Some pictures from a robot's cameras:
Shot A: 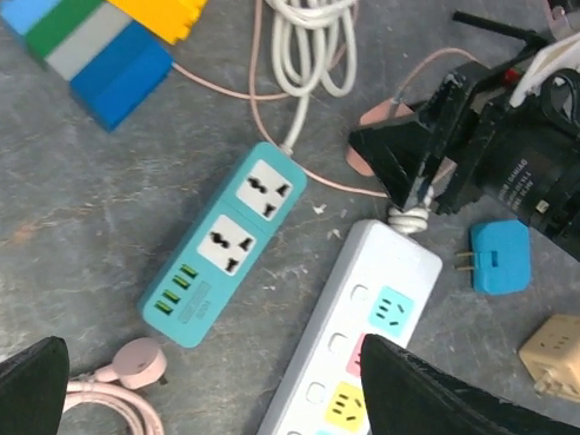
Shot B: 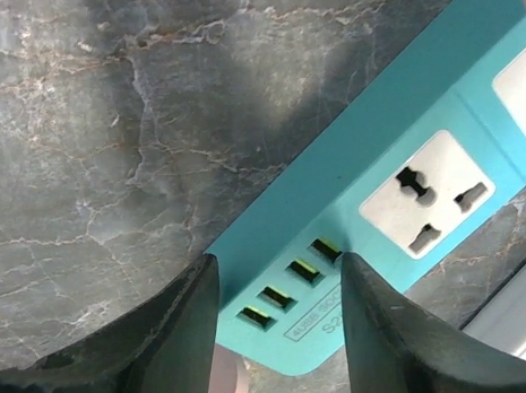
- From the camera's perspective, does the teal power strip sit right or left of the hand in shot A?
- Left.
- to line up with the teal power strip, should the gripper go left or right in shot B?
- Right.
